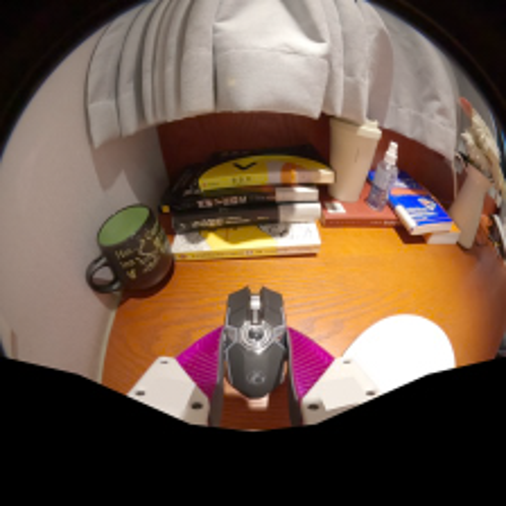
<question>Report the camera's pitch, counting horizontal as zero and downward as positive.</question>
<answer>47 deg.</answer>
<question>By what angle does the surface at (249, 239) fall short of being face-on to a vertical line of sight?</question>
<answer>8 deg.</answer>
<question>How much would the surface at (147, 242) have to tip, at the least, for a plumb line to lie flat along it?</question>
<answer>8 deg.</answer>
